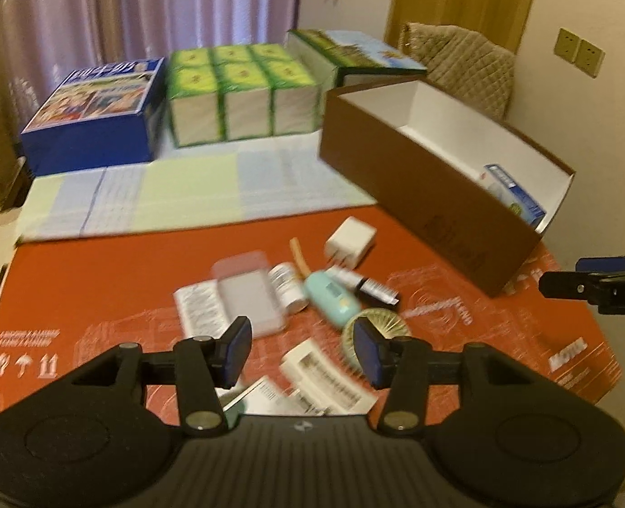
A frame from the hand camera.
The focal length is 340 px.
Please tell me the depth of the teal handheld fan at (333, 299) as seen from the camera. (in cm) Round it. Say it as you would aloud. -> Thirty-two centimetres
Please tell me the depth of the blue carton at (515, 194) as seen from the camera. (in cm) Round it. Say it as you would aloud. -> Forty-two centimetres
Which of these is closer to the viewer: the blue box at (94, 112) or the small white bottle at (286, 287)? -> The small white bottle
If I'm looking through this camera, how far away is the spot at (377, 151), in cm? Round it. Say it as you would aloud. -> Forty-two centimetres
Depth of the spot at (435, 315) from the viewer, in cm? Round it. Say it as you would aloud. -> Thirty-six centimetres
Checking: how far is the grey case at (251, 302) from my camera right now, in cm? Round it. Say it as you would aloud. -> Thirty-four centimetres
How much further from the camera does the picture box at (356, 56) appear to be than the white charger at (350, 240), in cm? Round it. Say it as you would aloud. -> Sixteen centimetres
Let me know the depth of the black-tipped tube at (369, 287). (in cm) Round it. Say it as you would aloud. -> Thirty-four centimetres
